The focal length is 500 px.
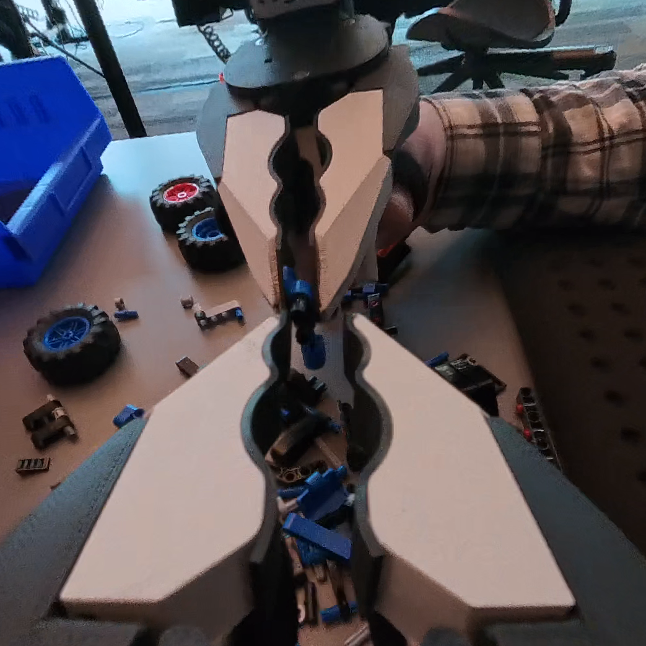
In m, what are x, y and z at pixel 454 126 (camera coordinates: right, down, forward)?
(0.074, -0.108, 0.298)

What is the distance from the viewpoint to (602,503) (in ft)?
0.674

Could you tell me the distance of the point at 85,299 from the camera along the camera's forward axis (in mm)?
383

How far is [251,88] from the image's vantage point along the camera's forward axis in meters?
0.218

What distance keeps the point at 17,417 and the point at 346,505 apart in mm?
219

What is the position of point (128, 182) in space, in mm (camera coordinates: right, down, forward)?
(-194, -134, 511)

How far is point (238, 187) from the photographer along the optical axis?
0.605ft

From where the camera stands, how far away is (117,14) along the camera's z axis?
151.92 inches

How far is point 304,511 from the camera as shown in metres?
0.227

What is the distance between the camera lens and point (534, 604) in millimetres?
60

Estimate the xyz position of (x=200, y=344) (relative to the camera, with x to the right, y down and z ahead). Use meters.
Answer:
(-0.082, 0.017, 0.332)

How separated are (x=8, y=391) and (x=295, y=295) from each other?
26.6cm

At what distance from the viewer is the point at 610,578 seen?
0.207 feet

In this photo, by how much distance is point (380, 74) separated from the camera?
212mm

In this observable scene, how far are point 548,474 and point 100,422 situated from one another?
277 mm
